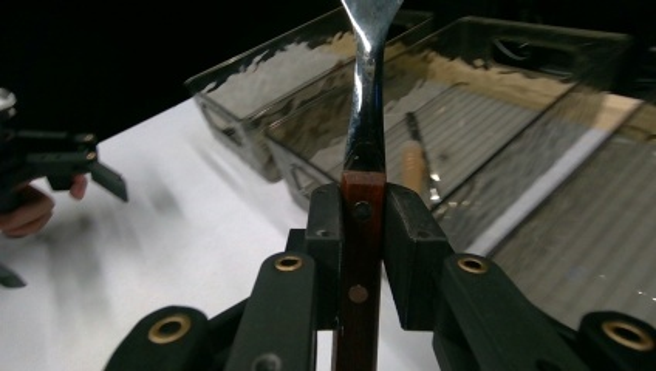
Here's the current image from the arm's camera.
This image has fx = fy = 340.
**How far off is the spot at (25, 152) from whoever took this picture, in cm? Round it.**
28 centimetres

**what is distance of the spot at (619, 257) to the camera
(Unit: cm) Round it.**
21 centimetres

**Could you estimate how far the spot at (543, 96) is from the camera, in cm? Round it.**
33 centimetres

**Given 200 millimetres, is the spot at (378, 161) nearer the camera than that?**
Yes

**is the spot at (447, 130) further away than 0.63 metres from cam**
No

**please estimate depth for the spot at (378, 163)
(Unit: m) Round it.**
0.09 metres

